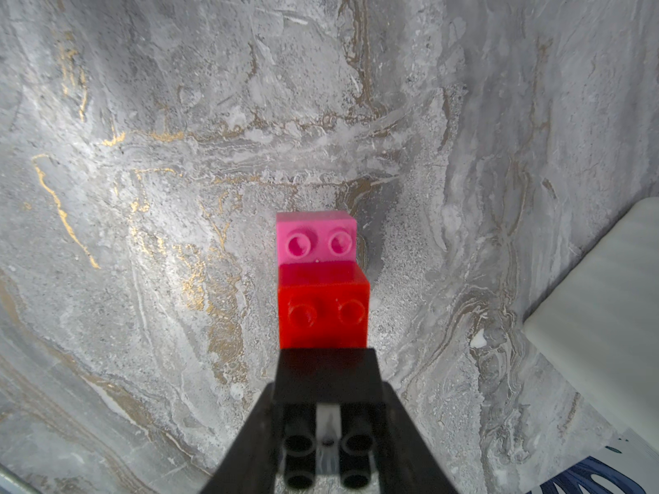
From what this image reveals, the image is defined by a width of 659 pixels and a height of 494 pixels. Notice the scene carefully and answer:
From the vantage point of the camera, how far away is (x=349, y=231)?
0.11m

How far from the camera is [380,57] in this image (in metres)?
0.18

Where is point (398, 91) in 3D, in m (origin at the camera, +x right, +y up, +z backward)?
(0.047, 0.099, -0.187)

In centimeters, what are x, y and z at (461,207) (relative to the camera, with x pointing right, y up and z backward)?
(10.9, 3.1, -22.7)

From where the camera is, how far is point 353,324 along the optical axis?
0.309 ft

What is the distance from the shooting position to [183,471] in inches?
10.10

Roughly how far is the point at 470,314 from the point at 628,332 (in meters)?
0.11

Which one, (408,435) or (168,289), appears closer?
(408,435)

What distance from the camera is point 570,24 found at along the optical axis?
0.20 metres

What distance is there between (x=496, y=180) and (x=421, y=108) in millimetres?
89

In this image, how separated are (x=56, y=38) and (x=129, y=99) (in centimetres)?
3.8

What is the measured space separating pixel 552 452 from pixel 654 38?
0.45 meters

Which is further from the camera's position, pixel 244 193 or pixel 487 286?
pixel 487 286

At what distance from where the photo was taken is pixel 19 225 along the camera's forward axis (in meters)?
0.17

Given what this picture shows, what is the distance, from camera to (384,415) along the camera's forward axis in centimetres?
7.7

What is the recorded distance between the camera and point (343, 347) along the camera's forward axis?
0.10 m

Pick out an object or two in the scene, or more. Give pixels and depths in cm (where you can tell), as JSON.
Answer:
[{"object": "red brick", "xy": [323, 317]}, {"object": "pink brick", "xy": [314, 239]}, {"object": "black brick", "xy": [328, 369], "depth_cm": 8.8}]

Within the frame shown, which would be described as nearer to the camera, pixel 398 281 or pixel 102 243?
pixel 102 243
